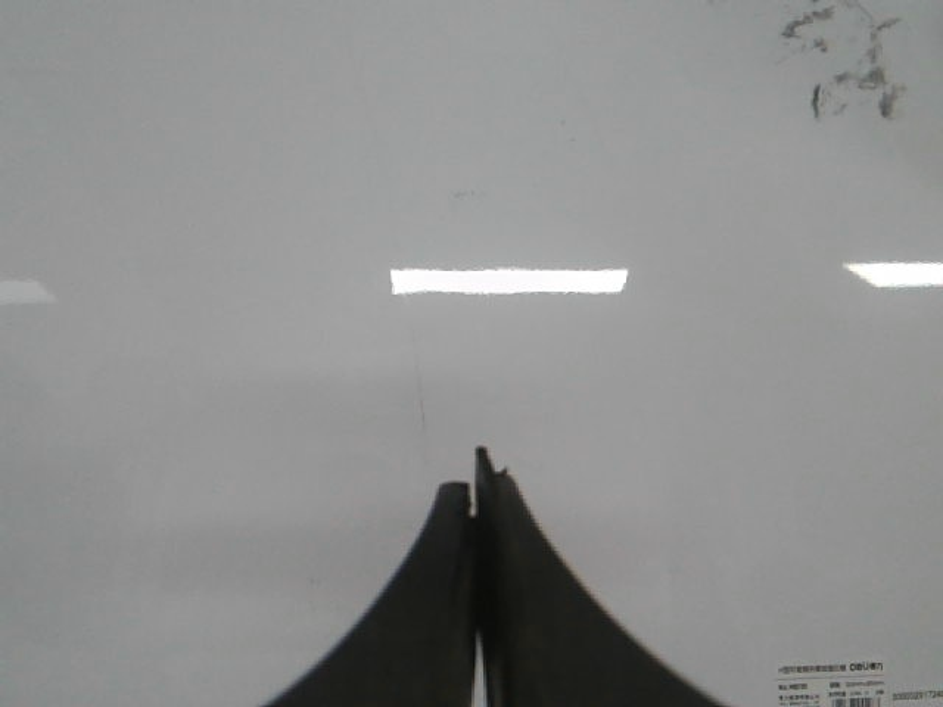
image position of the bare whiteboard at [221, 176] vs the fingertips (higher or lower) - higher
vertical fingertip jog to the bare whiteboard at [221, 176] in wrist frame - 1.0 inches up
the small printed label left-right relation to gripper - right
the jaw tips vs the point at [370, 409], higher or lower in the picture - lower
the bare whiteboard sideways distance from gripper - 4.4 inches left
